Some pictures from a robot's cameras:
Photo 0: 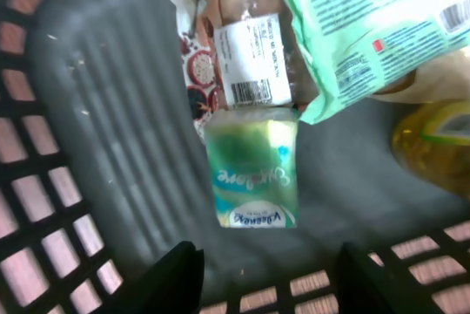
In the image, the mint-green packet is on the right.
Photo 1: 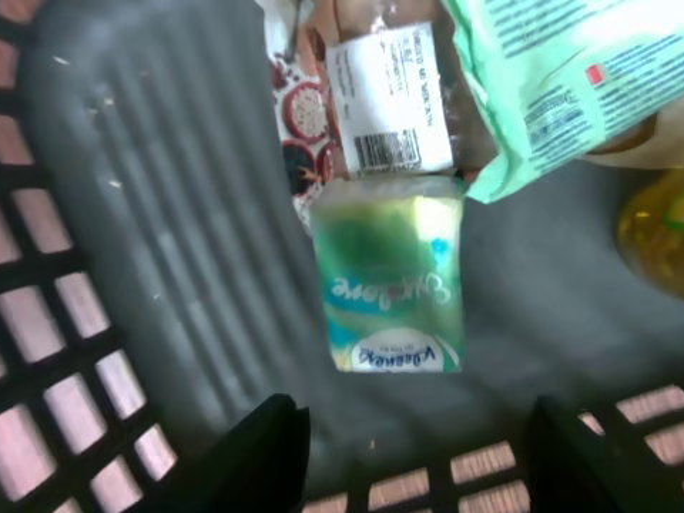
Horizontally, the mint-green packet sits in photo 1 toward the right.
